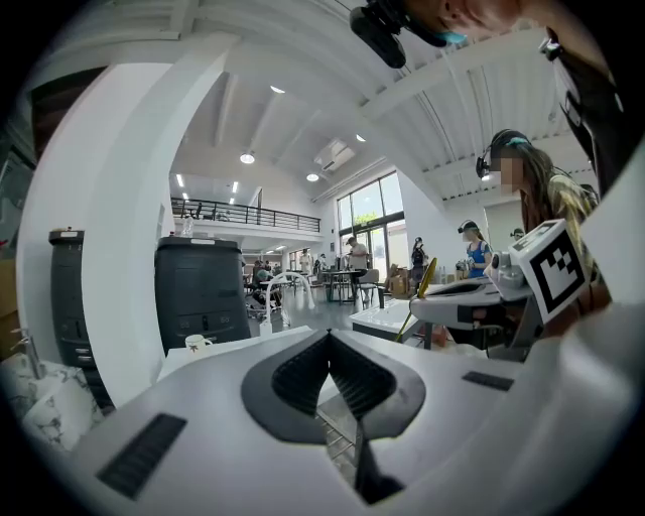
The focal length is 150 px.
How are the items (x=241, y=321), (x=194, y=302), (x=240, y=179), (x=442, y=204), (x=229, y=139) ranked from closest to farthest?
(x=194, y=302) < (x=241, y=321) < (x=442, y=204) < (x=229, y=139) < (x=240, y=179)

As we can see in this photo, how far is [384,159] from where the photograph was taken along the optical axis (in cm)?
433.5

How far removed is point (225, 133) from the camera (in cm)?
371.7

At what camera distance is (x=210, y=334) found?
69.9 centimetres

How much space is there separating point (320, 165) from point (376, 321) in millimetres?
6138

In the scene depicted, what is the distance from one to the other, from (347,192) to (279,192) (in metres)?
2.86

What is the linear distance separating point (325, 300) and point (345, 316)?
50.62 inches

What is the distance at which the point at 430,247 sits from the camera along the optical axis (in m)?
3.74

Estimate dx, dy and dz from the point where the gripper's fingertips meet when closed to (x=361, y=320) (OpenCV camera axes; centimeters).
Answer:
(24.1, 39.0, 87.0)

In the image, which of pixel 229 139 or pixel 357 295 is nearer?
pixel 357 295

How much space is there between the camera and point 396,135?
161.9 cm

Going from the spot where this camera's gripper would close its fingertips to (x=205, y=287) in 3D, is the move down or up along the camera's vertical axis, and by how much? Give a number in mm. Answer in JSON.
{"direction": "down", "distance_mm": 125}

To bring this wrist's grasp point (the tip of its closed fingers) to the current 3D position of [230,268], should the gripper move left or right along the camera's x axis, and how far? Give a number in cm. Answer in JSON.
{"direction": "left", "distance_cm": 59.4}

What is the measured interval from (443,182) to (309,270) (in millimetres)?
4223

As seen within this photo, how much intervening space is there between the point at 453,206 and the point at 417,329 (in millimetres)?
4016

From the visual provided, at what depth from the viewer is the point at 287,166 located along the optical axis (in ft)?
18.73

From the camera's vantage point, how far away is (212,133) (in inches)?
141.52

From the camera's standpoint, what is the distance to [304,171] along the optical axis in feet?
19.79

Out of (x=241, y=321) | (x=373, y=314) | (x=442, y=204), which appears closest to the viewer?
(x=241, y=321)

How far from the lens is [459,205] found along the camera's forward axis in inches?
122.04

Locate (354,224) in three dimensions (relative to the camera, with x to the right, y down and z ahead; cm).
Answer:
(120.8, -132.6, 612.1)

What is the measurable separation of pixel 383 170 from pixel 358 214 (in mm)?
1928

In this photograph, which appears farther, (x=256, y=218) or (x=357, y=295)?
(x=256, y=218)

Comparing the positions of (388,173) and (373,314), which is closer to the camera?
(373,314)

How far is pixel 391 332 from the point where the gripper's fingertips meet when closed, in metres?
0.89

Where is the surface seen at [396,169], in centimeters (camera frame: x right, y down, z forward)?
(237.7, -288.0, 438.2)

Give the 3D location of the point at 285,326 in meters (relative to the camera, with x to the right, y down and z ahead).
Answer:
(-0.595, 1.062, 2.155)
